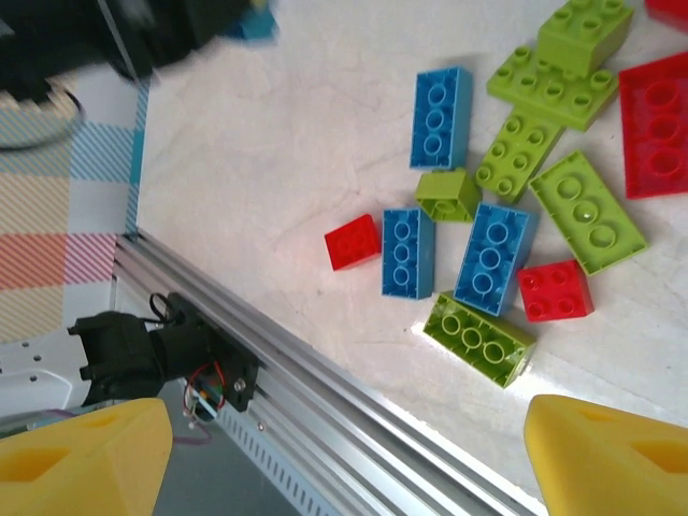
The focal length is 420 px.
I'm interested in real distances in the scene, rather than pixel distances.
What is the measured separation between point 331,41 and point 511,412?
0.324 meters

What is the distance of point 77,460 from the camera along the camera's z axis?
6.4cm

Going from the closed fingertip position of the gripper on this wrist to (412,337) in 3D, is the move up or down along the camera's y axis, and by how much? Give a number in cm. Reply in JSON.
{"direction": "down", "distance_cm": 2.4}

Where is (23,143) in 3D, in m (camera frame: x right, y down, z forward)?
(-0.434, -0.160, 0.575)

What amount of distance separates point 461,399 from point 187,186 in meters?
0.419

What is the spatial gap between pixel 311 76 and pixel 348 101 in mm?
55

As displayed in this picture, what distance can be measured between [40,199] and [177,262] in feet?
0.779

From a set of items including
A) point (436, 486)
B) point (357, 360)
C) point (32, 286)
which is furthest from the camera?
point (32, 286)

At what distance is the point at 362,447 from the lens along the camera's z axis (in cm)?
36.5

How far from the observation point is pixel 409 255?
0.295 meters

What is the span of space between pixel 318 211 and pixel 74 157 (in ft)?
1.509

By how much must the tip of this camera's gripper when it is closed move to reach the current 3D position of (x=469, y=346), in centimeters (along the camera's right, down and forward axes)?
(8.1, 2.0, 17.5)

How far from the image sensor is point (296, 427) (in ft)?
1.381

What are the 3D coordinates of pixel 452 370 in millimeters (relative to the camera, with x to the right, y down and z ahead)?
(81, 79, 301)

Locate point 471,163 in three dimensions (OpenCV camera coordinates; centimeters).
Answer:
(8.9, -6.4, 28.4)

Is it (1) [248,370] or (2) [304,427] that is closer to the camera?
(2) [304,427]

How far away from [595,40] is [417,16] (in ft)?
0.458

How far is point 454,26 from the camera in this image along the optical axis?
28.7 centimetres

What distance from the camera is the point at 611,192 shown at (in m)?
0.224

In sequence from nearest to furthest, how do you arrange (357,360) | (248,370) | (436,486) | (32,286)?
(436,486) < (357,360) < (248,370) < (32,286)

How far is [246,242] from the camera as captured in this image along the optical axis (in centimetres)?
46.1

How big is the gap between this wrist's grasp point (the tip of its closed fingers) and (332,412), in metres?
0.312

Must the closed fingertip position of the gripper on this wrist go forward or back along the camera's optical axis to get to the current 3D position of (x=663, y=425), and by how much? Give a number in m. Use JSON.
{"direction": "back", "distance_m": 0.020}

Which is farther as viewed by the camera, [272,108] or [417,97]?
[272,108]

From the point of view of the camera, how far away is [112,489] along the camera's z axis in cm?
7.2

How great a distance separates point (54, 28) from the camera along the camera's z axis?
6.92 inches

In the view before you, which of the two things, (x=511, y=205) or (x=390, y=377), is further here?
(x=390, y=377)
